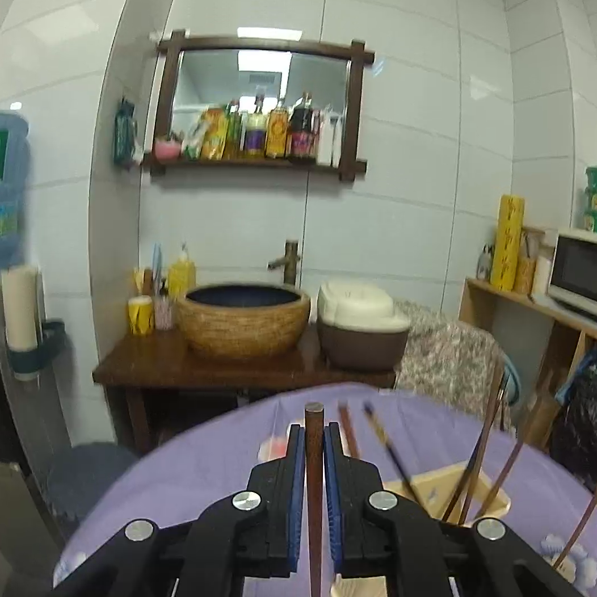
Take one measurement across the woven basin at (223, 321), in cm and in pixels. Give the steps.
Actual span ≈ 34.6 cm
Edge pixels: (178, 321), (307, 321)
Apparent span = 307 − 178 = 129 px
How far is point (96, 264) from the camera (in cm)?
77.0
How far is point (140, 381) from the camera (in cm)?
78.6
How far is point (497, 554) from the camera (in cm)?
5.7
